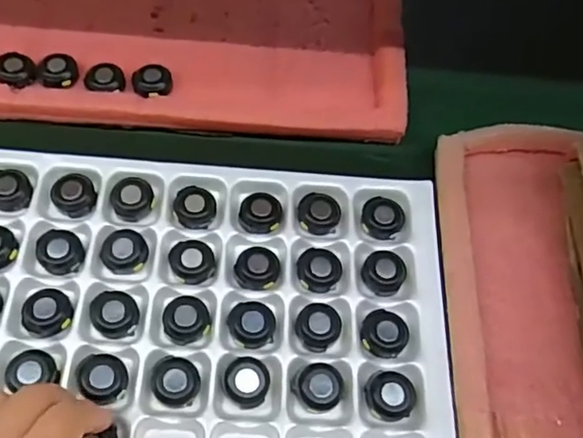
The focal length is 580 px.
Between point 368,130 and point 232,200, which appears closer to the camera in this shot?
point 232,200

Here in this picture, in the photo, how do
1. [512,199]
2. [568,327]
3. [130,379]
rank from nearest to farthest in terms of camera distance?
[130,379] < [568,327] < [512,199]

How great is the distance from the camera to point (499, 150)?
45.9cm

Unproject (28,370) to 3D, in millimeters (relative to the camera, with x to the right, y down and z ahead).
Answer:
(-159, 92, 340)

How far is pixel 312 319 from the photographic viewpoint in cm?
37.4

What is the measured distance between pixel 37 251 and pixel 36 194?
0.149 feet

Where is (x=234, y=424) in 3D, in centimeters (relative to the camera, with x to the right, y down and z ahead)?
(-3.5, 12.3, 33.9)

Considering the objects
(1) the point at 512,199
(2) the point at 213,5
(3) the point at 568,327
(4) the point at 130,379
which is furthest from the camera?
(2) the point at 213,5

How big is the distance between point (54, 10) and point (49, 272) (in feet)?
0.836

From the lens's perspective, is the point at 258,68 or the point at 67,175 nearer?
the point at 67,175

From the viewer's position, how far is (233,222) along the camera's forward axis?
407 mm

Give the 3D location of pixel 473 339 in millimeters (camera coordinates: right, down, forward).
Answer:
(114, 77, 368)

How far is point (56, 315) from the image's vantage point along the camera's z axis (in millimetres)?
357

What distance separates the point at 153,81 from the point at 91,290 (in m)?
0.181

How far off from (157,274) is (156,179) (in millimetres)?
73

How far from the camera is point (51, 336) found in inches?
14.05

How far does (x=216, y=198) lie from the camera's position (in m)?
0.415

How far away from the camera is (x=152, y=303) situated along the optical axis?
0.370 metres

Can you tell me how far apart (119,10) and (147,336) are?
30.3 centimetres

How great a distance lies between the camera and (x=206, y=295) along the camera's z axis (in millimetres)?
378

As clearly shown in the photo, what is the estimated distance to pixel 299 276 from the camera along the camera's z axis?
1.291ft

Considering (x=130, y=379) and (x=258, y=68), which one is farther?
(x=258, y=68)

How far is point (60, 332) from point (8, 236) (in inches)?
3.07
